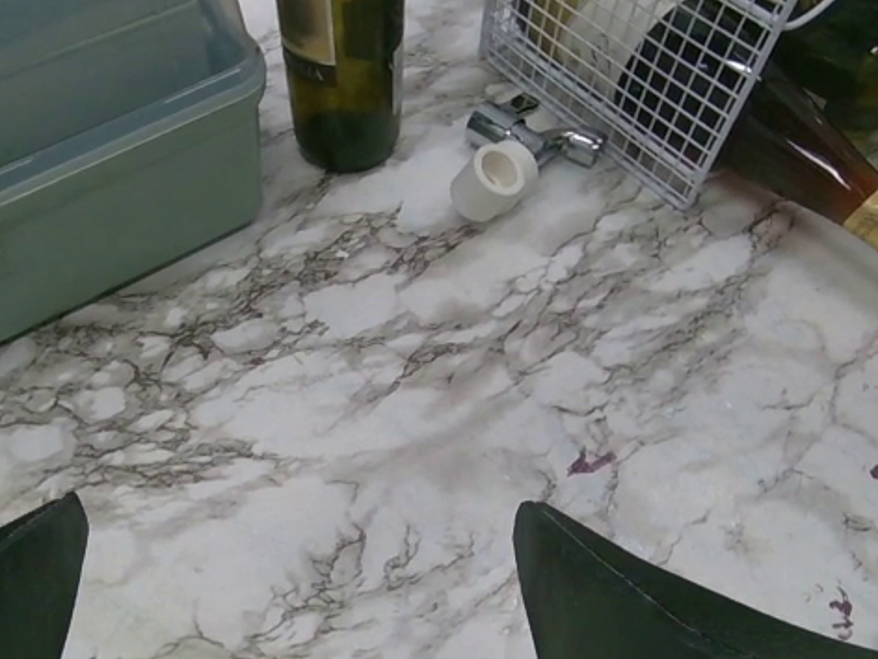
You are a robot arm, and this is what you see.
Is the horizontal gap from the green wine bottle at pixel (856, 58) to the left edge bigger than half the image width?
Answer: Yes.
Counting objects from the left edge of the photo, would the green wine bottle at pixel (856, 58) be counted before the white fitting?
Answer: No.
